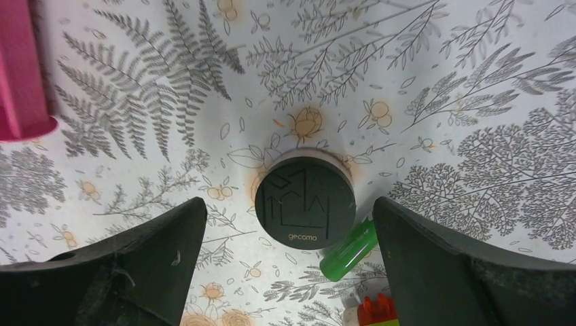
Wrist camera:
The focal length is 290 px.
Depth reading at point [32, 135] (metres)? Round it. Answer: 0.18
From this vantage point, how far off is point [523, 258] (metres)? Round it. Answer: 0.08
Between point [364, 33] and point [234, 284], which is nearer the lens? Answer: point [364, 33]
